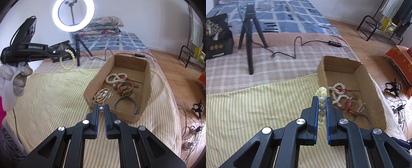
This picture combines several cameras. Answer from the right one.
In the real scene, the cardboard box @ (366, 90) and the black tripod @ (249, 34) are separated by 40.6 centimeters, point to point.
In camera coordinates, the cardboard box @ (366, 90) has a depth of 34.6 centimeters.
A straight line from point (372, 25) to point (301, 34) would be 158.1 centimeters long.
